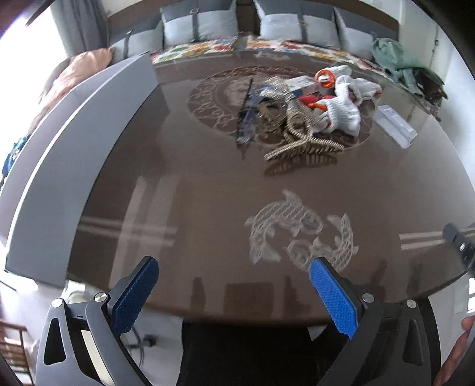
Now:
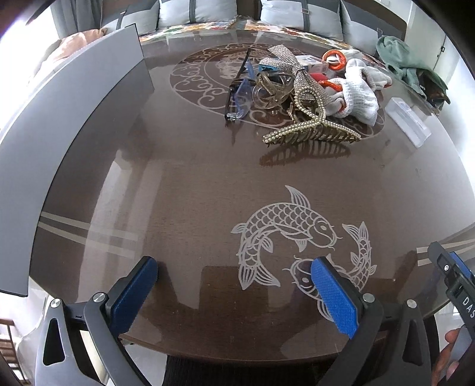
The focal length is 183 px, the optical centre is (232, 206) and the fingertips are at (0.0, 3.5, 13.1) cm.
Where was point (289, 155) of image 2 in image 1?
[287, 167]
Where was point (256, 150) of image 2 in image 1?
[261, 164]
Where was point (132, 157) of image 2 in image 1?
[161, 169]
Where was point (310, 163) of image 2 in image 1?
[303, 172]
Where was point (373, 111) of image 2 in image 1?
[355, 124]
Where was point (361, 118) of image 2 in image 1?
[346, 131]
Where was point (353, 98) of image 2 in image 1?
[337, 115]
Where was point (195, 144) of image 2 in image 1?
[213, 161]
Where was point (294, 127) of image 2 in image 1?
[287, 146]
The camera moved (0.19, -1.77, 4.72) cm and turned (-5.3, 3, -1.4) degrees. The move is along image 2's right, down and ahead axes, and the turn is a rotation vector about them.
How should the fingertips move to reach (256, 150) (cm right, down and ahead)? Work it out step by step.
Match in image 1: (261, 164)
Lens distortion: small
With the camera's turn undone = (261, 164) rotated by (5.3, -3, 1.4) degrees = (253, 147)
Parallax in x = 253 - 256 = -3 px, too small to triangulate
Depth ≈ 15.0 cm
Right of the camera ≈ 2.1 cm
Down from the camera ≈ -4.8 cm
Offset = (right, down, depth) - fingertips = (2.1, -4.8, 15.0) - (0.0, 3.5, 13.1) = (2.1, -8.3, 1.9) cm
Between the fingers? no
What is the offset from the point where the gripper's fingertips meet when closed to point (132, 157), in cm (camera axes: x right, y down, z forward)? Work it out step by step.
Match in image 1: (161, 169)
Lens distortion: too large to triangulate
Depth ≈ 15.0 cm
Right of the camera ≈ -9.4 cm
Down from the camera ≈ -4.6 cm
Offset = (right, down, depth) - fingertips = (-9.4, -4.6, 15.0) - (0.0, 3.5, 13.1) = (-9.4, -8.1, 1.9) cm
Between the fingers? no
